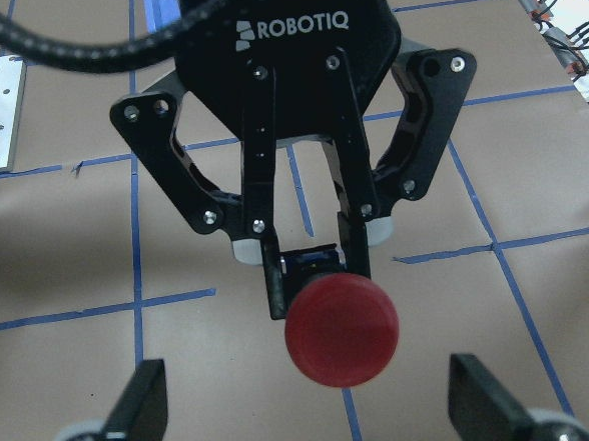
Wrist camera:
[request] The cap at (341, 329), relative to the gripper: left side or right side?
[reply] right
